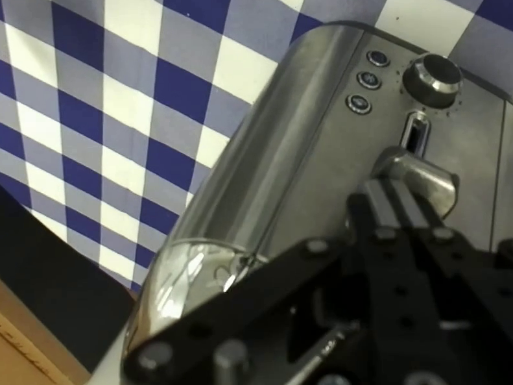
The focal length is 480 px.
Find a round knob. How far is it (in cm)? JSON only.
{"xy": [434, 80], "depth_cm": 22.3}
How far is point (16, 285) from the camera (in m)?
0.76
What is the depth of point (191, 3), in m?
0.30
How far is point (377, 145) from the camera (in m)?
0.21
